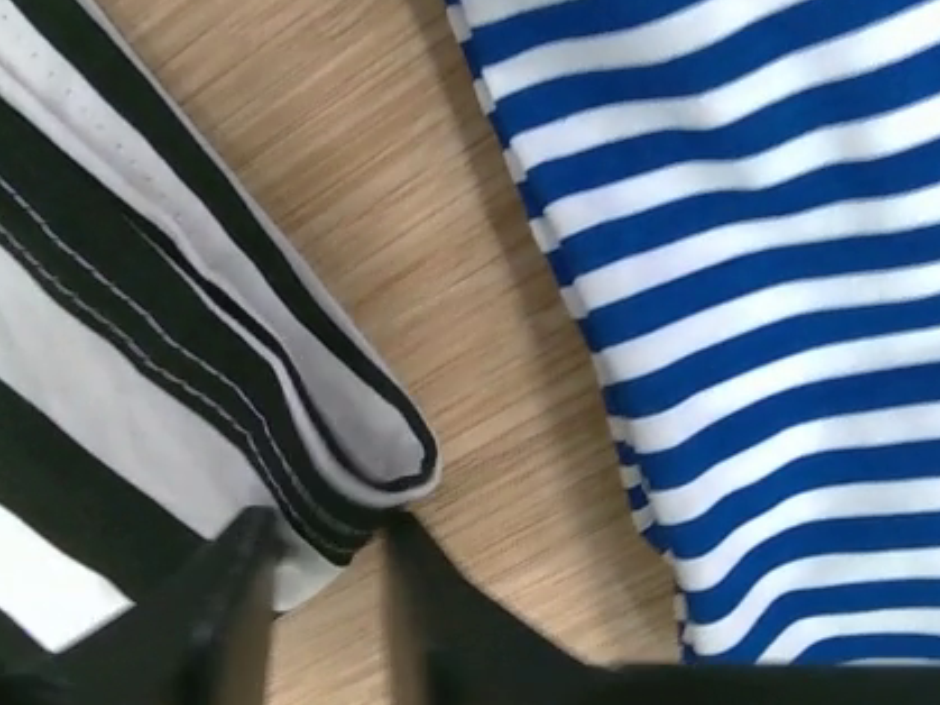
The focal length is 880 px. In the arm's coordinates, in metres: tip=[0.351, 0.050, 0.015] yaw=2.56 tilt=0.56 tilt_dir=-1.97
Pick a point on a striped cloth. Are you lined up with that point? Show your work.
Striped cloth: at (768, 104)
Where the gripper would land: (323, 536)
Offset right in the image ≈ 0.054 m
Offset up in the image ≈ 0.069 m
Image right, in the arm's axes = (cos(yaw), sin(yaw)) = (cos(2.56), sin(2.56)) = (-0.836, 0.549)
Image up, in the arm's axes = (-sin(yaw), cos(yaw)) = (-0.549, -0.836)
Move = offset right * image right + offset up * image up = 0.054 * (-0.836, 0.549) + 0.069 * (-0.549, -0.836) = (-0.083, -0.028) m
New position = tip + move = (0.351, 0.050) + (-0.083, -0.028) = (0.268, 0.022) m
Length of the move = sqrt((-0.083)^2 + (-0.028)^2) = 0.088 m
Lined up (within 0.02 m)? 0.088 >= 0.02, so no
